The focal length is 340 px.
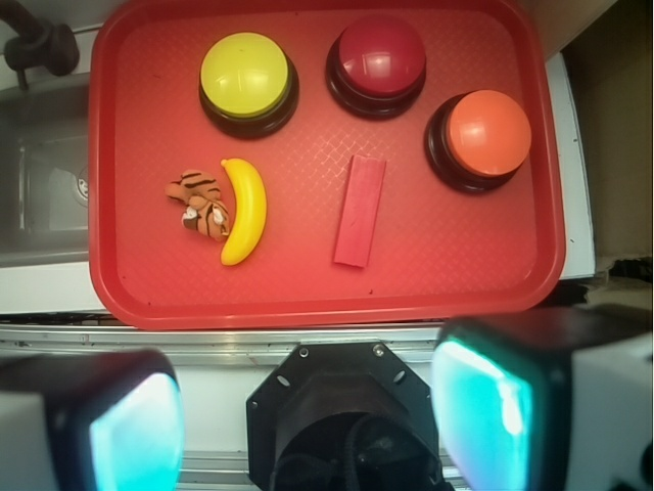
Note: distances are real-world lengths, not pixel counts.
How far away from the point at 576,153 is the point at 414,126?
164mm

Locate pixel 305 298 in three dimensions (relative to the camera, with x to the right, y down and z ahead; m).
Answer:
(-0.005, 0.041, 0.290)

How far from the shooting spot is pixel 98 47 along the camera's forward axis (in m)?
0.29

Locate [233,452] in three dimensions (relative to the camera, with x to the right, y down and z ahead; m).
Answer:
(-0.066, 0.172, 0.280)

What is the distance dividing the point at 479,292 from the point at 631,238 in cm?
14.5

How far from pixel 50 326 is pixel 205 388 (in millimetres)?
152

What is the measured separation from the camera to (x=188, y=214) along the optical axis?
26.5cm

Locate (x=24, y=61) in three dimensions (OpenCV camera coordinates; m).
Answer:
(-0.270, -0.177, 0.282)

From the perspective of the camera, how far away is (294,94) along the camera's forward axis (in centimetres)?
28.4

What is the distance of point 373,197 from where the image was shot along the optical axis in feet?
0.92

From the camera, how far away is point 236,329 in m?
0.29

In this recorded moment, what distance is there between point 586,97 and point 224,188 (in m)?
0.35

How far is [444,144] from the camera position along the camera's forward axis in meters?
0.27

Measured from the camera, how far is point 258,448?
0.841 feet

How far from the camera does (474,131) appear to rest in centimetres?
26.4

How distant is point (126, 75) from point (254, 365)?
28.8cm

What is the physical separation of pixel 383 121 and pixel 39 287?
34.4cm

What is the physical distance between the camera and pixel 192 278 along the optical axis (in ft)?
0.95
